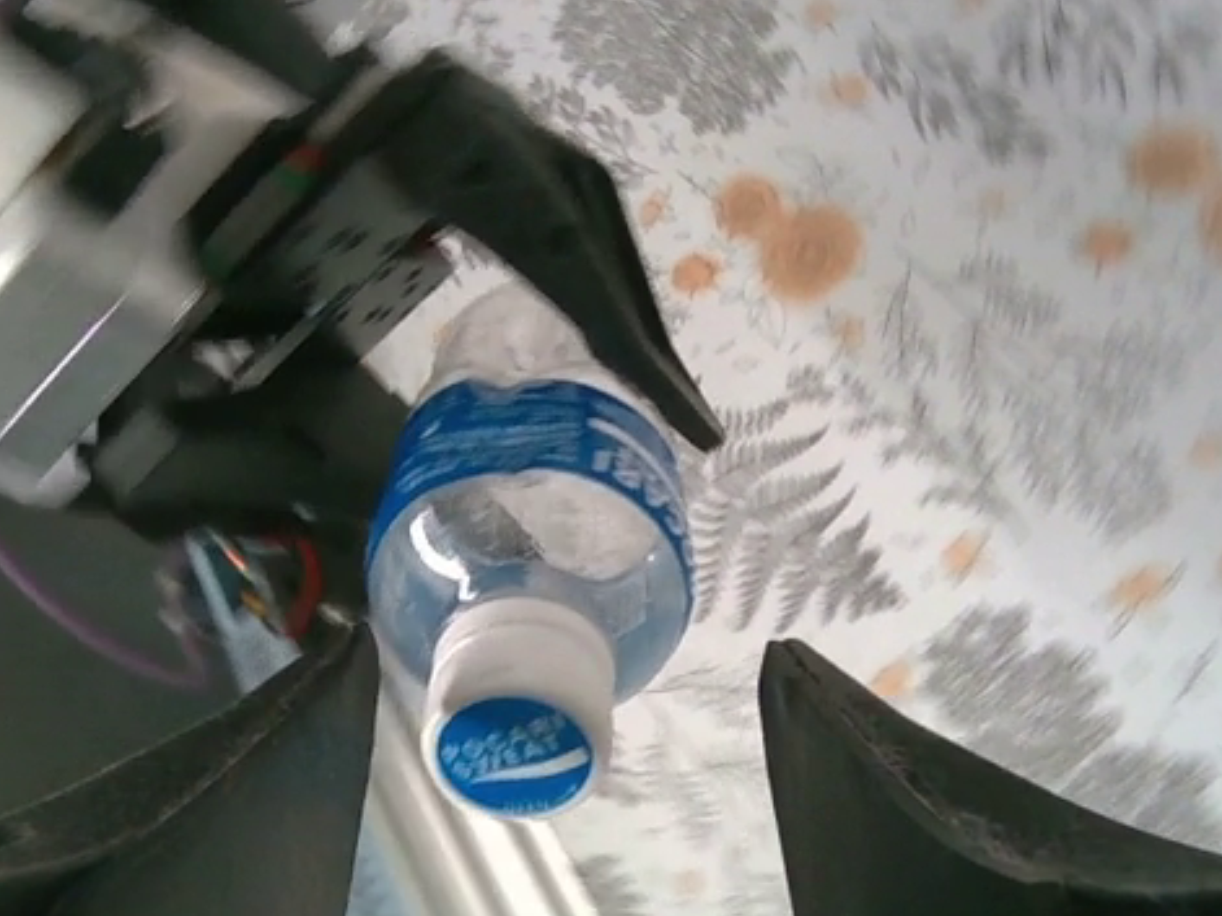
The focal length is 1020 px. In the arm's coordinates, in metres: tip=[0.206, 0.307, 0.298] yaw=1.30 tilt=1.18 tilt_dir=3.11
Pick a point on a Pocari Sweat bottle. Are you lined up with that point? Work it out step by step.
Pocari Sweat bottle: at (527, 548)
Where the gripper would land if lowered vertically: (614, 665)
Gap right in the picture ≈ -0.020 m
Gap up in the picture ≈ 0.023 m
Picture right, in the arm's axes = (cos(yaw), sin(yaw)) = (cos(1.30), sin(1.30)) = (0.267, 0.964)
Picture up, in the arm's axes = (-sin(yaw), cos(yaw)) = (-0.964, 0.267)
Move = gap right × picture right + gap up × picture up = -0.020 × (0.267, 0.964) + 0.023 × (-0.964, 0.267) = (-0.028, -0.013) m
New position = tip + move = (0.206, 0.307) + (-0.028, -0.013) = (0.178, 0.294) m
Distance to move = √((-0.028)² + (-0.013)²) = 0.031 m
Lined up (within 0.02 m)? 0.031 ≥ 0.02, so no
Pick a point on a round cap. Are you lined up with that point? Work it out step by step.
Round cap: at (520, 699)
Where the gripper would land if lowered vertically: (614, 665)
Gap right in the picture ≈ -0.010 m
Gap up in the picture ≈ -0.006 m
Picture right, in the arm's axes = (cos(yaw), sin(yaw)) = (cos(1.30), sin(1.30)) = (0.267, 0.964)
Picture up, in the arm's axes = (-sin(yaw), cos(yaw)) = (-0.964, 0.267)
Move = gap right × picture right + gap up × picture up = -0.010 × (0.267, 0.964) + (-0.006) × (-0.964, 0.267) = (0.003, -0.011) m
New position = tip + move = (0.206, 0.307) + (0.003, -0.011) = (0.209, 0.296) m
Distance to move = √(0.003² + (-0.011)²) = 0.011 m
Lined up (within 0.02 m)? 0.011 < 0.02, so yes
